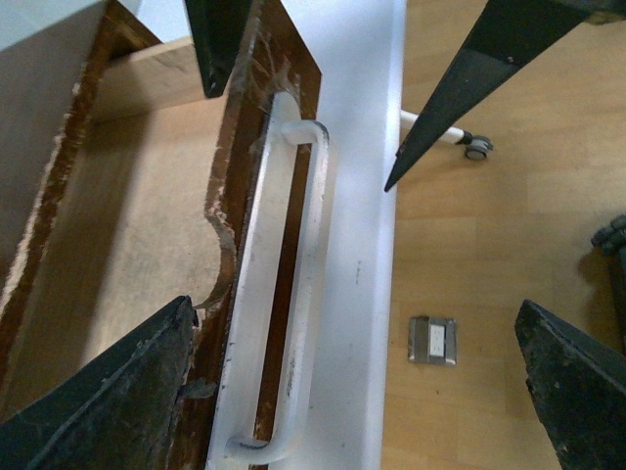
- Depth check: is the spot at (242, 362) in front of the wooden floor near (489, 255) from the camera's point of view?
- yes
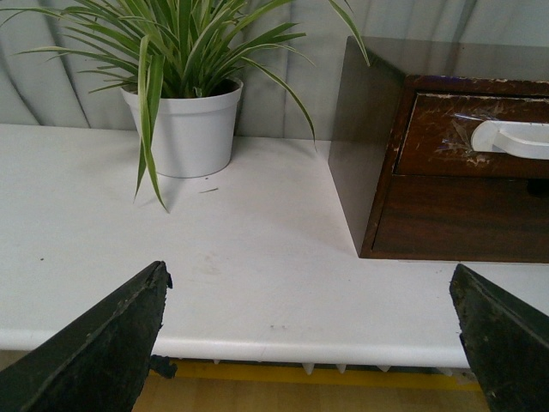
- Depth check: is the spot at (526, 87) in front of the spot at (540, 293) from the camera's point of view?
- yes
